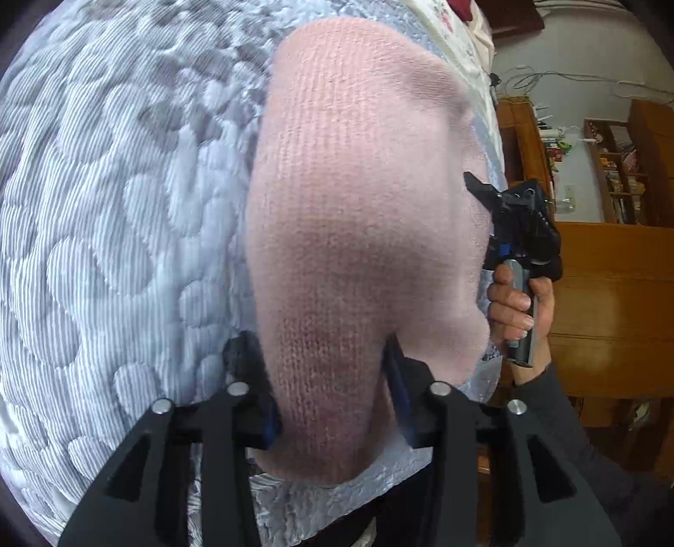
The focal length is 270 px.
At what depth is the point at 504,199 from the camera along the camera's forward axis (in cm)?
21.0

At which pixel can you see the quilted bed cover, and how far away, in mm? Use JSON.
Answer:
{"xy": [123, 235], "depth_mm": 62}

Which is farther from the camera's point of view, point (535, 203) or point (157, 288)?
point (535, 203)

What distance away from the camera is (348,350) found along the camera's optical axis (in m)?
0.089

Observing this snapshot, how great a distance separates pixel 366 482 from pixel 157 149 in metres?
0.299

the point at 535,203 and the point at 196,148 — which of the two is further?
the point at 535,203

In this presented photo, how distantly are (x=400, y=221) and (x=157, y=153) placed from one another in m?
0.093

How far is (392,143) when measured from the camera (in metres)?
0.096

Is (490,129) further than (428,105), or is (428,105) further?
(490,129)

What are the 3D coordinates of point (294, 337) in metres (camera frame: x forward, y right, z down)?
(0.082, -0.014, 0.020)

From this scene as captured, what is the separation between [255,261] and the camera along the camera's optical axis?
0.081 m

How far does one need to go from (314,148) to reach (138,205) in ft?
0.198

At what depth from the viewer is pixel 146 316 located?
0.220 ft

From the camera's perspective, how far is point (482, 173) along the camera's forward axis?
209mm

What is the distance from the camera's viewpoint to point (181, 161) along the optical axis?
74 mm

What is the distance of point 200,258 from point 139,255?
22 millimetres

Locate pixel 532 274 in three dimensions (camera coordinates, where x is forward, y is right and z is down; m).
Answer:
(0.240, 0.221, 0.001)

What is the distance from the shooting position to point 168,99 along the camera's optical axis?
0.067 m
